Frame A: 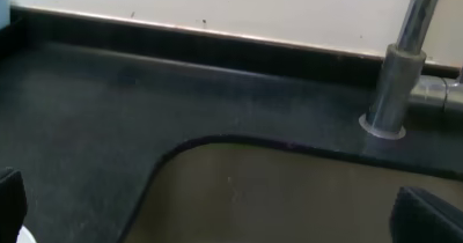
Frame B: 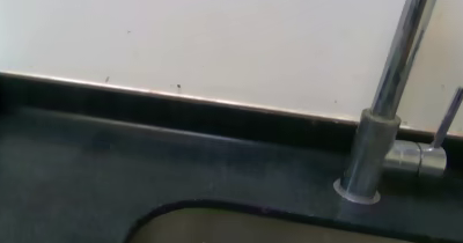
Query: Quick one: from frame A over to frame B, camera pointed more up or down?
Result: up
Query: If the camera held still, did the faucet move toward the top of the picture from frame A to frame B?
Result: no
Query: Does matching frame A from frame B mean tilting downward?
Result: yes
